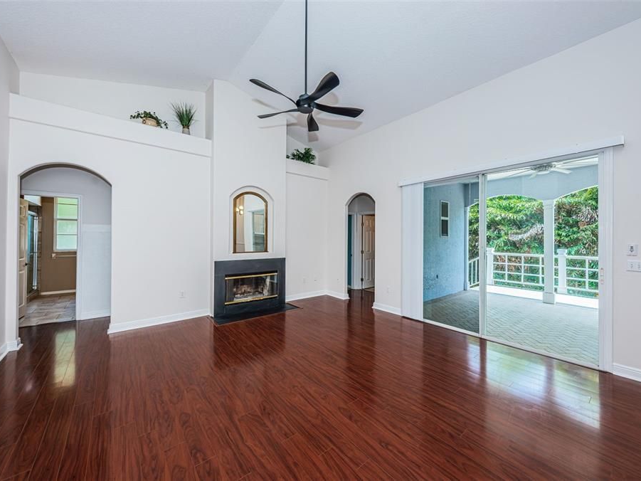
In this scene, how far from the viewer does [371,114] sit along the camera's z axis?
4999 mm

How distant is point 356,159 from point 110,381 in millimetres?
5248

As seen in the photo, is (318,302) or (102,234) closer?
(102,234)

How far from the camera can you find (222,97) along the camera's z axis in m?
4.94

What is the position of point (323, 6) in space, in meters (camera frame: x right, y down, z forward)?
(0.05, -2.73, 3.21)

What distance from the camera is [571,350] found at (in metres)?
3.04

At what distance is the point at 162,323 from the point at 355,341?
3101 mm

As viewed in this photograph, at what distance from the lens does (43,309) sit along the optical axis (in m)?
5.25

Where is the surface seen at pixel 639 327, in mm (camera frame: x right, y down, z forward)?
(3150, 860, 2579)

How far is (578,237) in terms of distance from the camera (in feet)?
10.0

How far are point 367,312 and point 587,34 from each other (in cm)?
466

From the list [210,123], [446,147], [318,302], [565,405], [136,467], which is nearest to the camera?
[136,467]

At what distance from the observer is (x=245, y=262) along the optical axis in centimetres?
505

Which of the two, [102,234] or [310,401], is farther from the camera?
[102,234]

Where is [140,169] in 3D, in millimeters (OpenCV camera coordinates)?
(-2741, -1084, 4348)

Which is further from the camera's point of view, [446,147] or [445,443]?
[446,147]

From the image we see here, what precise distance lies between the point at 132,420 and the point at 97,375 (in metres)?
1.10

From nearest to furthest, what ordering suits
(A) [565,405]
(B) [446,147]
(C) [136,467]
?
(C) [136,467] < (A) [565,405] < (B) [446,147]

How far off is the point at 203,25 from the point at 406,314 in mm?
5201

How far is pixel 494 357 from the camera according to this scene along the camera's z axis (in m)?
3.13

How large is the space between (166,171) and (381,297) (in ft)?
14.3

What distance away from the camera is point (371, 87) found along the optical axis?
14.2 ft

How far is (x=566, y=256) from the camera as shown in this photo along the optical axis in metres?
3.14
